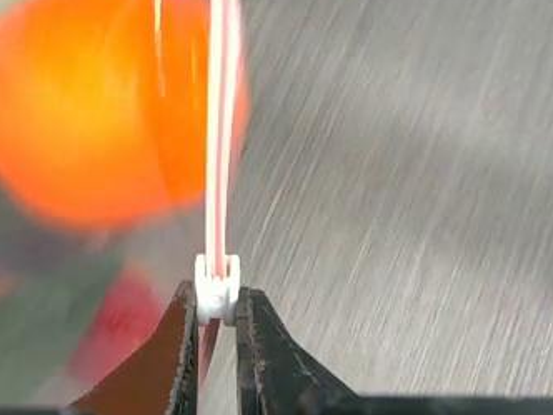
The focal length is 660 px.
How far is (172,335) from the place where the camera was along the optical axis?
0.112 m

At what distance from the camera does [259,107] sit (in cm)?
37.0

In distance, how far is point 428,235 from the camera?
36.2cm

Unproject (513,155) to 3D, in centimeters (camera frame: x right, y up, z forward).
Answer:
(13.6, 2.9, 38.3)

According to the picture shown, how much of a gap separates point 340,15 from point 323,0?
0.014 m

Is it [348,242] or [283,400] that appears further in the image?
[348,242]

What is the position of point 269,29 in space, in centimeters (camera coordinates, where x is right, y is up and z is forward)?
(-0.5, 10.4, 38.4)

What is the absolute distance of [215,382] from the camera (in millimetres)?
325

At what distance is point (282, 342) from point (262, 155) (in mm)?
258

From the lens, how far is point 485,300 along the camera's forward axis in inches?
14.03

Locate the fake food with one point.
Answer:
(97, 92)

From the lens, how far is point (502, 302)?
0.357m

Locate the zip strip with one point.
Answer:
(225, 67)

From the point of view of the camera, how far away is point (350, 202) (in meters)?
0.362

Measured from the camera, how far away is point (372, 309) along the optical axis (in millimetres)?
347

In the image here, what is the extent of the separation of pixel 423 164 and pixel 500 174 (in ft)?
0.147

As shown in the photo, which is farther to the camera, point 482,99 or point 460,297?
point 482,99

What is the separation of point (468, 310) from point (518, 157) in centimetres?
9.6

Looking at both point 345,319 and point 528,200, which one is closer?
point 345,319
